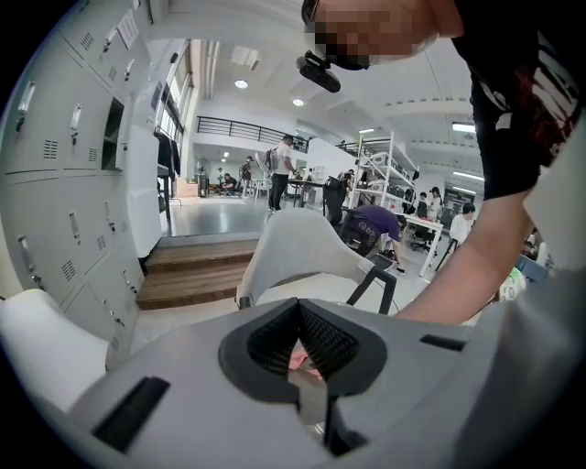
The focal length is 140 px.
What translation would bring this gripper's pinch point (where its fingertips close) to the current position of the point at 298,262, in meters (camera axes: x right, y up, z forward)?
(0.009, -0.064, 0.426)

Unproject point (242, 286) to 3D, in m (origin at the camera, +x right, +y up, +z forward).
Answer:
(-0.133, -0.136, 0.324)

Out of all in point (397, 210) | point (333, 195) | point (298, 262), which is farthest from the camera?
point (397, 210)

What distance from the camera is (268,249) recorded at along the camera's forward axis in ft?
1.443

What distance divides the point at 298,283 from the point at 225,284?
0.643 meters

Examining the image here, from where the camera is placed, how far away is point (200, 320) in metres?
0.724

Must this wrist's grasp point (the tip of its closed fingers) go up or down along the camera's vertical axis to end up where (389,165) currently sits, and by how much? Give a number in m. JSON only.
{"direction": "up", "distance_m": 1.007}

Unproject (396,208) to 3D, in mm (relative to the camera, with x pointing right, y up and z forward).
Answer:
(1978, 470, 2293)

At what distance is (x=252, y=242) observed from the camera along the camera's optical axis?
1.550 metres

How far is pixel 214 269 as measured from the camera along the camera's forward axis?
1.104 m

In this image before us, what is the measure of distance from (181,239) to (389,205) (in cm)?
315.7

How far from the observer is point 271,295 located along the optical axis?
3.524 feet

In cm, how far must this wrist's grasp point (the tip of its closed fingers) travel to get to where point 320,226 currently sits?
44.4

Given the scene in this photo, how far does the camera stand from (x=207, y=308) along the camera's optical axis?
2.704 feet

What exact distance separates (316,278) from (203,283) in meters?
1.034

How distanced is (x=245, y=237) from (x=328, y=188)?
48.92 inches

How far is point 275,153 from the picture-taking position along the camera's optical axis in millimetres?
2198

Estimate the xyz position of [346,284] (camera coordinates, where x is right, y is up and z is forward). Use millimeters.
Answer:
(543, -542, 1341)

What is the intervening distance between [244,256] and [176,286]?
0.639m

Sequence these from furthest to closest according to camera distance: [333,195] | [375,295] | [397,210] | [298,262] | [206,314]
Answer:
1. [397,210]
2. [333,195]
3. [375,295]
4. [206,314]
5. [298,262]

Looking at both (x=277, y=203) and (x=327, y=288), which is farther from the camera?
(x=277, y=203)

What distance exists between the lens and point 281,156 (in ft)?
7.127

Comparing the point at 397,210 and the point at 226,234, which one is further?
the point at 397,210

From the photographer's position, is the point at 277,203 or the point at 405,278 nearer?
the point at 405,278

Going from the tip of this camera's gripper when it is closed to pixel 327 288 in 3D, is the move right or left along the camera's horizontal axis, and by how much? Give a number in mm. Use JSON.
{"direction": "right", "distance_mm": 305}

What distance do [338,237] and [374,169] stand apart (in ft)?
6.398

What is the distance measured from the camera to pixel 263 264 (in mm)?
415
